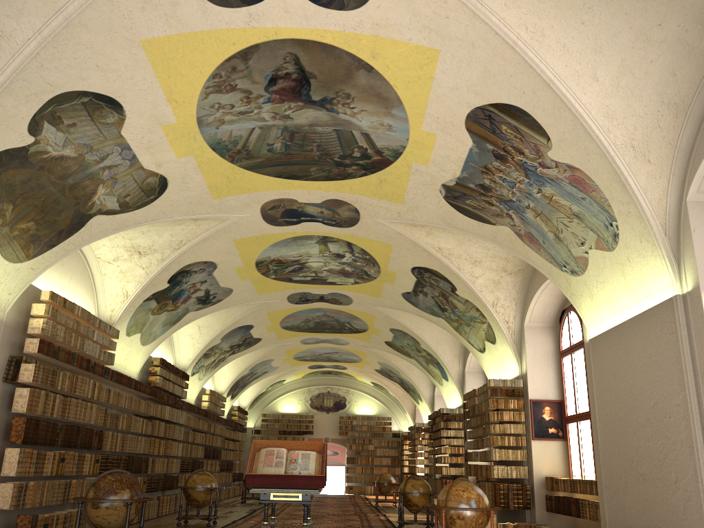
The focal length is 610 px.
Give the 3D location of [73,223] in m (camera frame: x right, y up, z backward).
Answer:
(-5.38, 1.01, -11.77)

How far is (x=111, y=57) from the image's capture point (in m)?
8.68

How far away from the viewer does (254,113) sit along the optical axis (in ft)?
35.1

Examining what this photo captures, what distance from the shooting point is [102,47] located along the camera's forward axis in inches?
333

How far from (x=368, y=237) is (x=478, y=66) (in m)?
7.81

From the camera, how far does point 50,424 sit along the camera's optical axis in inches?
481

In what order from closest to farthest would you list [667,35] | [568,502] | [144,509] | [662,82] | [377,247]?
[667,35], [662,82], [144,509], [568,502], [377,247]

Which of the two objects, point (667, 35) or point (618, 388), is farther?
point (618, 388)

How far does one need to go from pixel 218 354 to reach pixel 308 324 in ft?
13.1

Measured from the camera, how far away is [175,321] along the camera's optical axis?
63.5ft

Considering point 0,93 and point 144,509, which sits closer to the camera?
point 0,93

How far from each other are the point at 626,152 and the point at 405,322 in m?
14.9

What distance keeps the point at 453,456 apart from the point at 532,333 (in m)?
10.8

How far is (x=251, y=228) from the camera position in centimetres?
1557

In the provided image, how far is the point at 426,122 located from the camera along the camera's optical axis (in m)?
10.3

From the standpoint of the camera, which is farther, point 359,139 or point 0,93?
point 359,139

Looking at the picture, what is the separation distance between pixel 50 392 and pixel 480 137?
10324 mm

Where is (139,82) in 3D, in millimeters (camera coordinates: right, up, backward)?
(-3248, 2971, -9334)

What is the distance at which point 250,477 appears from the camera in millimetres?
9635

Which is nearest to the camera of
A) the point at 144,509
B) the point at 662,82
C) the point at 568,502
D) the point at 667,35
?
the point at 667,35

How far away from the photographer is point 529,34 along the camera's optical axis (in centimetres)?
780

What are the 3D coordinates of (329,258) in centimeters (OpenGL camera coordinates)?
(-66, 52, -1814)

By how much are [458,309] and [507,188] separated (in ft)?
24.4
